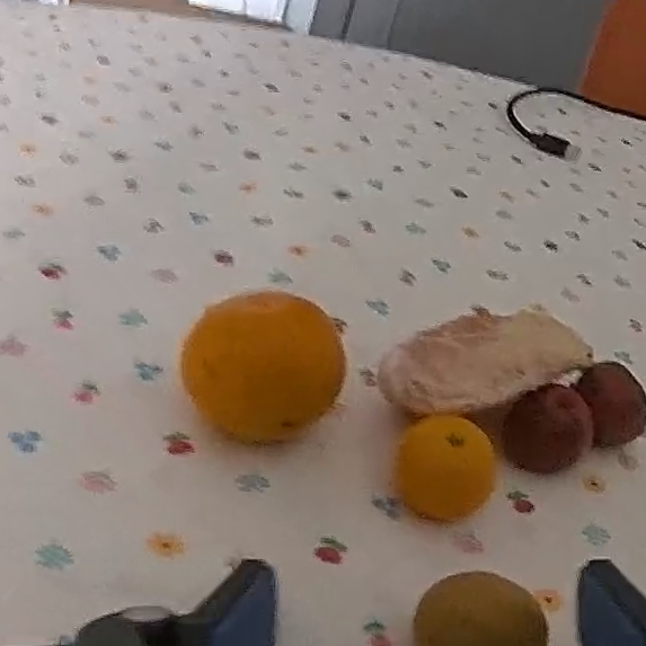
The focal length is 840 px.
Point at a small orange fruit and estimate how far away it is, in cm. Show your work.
Pixel: (260, 361)
Edges: (187, 392), (341, 341)
Span in the image = √((341 - 187)² + (392 - 341)²) = 162 px
Actual span ≈ 3.9 cm
Depth = focal length × actual span / span in the image = 840 × 3.9 / 162 = 20.2 cm
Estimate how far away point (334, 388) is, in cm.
20.0
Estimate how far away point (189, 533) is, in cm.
17.6
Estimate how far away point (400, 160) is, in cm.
36.6
